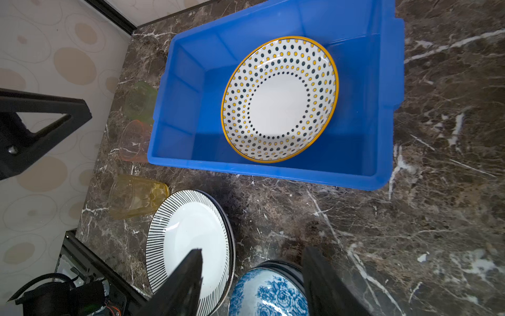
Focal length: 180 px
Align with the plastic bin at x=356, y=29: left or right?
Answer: right
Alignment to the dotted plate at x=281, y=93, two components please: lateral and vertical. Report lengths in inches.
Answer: right 2.2 inches and up 1.6 inches
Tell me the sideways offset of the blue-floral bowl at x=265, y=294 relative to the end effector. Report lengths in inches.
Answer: right 0.7 inches
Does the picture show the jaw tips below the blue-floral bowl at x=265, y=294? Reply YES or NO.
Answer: NO
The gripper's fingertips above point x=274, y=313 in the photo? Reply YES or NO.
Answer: YES
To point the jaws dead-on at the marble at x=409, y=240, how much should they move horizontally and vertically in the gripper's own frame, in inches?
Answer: right 7.7 inches and down 3.9 inches
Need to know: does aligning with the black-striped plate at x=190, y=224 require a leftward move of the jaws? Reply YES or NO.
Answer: YES
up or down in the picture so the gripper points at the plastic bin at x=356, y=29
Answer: up
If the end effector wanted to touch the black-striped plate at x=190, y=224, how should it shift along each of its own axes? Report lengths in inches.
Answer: left 4.8 inches, down 7.3 inches and forward 7.9 inches
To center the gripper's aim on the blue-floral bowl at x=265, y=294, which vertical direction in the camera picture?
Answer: down
